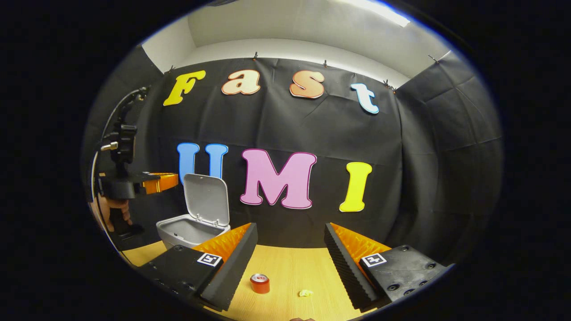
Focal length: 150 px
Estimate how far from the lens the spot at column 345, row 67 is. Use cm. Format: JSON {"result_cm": 101.4}
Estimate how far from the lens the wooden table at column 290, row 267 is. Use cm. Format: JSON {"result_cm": 52.8}
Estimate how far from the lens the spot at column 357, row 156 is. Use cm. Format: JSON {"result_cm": 76.1}
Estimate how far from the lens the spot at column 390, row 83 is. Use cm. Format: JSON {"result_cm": 109.4}
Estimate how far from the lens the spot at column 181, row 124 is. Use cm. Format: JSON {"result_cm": 60.6}
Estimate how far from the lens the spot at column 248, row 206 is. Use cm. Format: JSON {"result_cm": 67.7}
